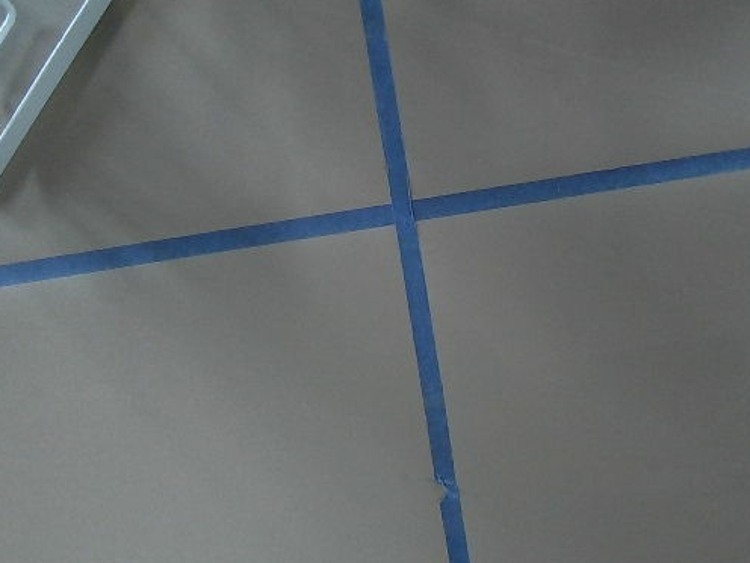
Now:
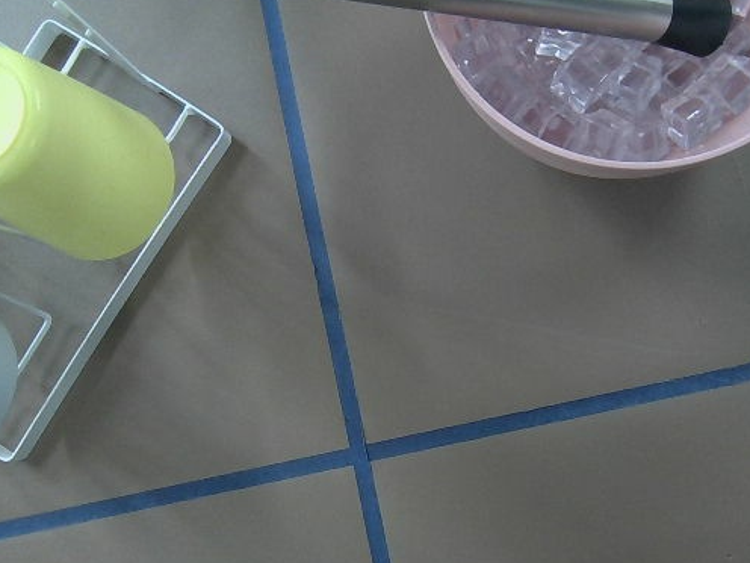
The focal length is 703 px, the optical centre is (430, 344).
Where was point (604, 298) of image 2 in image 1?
[712, 36]
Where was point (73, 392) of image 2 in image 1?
[45, 115]
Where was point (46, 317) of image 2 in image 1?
[9, 9]
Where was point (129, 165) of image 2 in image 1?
out of view
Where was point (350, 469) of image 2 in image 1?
[391, 229]
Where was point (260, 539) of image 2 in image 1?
[281, 307]
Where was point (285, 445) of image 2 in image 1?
[312, 196]
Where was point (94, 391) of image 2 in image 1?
[72, 115]
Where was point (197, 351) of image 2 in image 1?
[204, 71]
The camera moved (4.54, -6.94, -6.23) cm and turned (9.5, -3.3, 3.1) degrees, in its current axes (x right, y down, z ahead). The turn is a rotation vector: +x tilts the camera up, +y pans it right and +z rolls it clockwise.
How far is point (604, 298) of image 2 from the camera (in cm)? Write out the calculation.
In image 1: (712, 36)
Lens distortion: small
Without the rotation = (712, 36) rotated by (-9.5, 3.3, -3.1) degrees = (729, 146)
Parallax in y = 146 - 298 = -152 px
Pixels from centre = 146 - 344 = -198 px
Depth = (focal length * move down - pixels from centre * move ahead) / parallax = (703 * (-6.94) - (-198) * (-6.23)) / (-152) = (-4878.82 - 1233.54) / (-152) = -6112.36 / (-152) = 40.2 cm
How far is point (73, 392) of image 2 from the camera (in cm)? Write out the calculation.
In image 1: (45, 115)
Lens distortion: small
Without the rotation = (45, 115) rotated by (-9.5, 3.3, -3.1) degrees = (101, 261)
Parallax in y = 261 - 392 = -131 px
Pixels from centre = 261 - 344 = -83 px
Depth = (focal length * move down - pixels from centre * move ahead) / parallax = (703 * (-6.94) - (-83) * (-6.23)) / (-131) = (-4878.82 - 517.09) / (-131) = -5395.91 / (-131) = 41.2 cm
